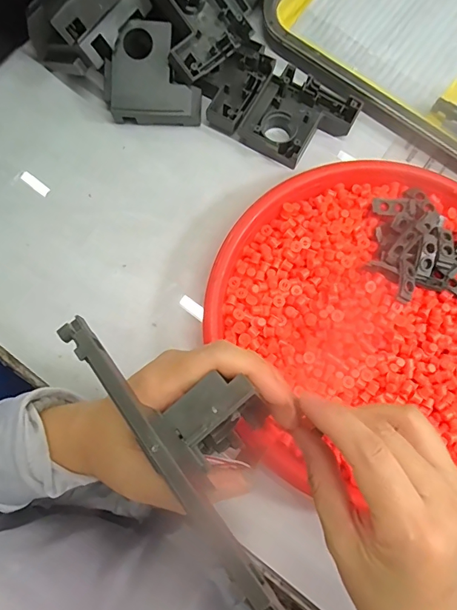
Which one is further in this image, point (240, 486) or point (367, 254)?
point (367, 254)

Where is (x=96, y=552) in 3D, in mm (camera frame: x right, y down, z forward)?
(-81, 153, 261)

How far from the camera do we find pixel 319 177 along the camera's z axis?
13.34 inches

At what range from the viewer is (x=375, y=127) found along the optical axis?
378 millimetres

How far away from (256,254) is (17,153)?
22.4cm

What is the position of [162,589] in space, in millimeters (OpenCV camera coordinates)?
(-39, 171, 254)

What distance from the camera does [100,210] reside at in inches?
14.00

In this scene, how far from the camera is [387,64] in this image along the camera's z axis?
38.8cm

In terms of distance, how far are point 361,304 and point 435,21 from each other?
0.297m

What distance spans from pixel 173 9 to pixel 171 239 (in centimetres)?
18.1

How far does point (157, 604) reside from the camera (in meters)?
0.238

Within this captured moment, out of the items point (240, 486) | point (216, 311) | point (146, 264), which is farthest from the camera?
point (146, 264)

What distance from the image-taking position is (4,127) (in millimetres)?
370

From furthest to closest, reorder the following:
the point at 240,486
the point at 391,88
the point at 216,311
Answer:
the point at 391,88 > the point at 216,311 > the point at 240,486

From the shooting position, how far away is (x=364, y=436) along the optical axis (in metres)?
0.179

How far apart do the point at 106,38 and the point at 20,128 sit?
0.352ft

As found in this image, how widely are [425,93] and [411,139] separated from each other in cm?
4.7

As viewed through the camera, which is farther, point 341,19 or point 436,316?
point 341,19

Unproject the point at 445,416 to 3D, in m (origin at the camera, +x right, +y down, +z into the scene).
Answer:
(0.156, 0.080, 0.305)

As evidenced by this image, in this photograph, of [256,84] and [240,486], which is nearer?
[240,486]

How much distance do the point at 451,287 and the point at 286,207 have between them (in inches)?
5.56

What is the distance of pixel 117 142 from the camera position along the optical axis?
1.219 ft

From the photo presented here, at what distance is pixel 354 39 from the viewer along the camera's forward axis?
1.293ft
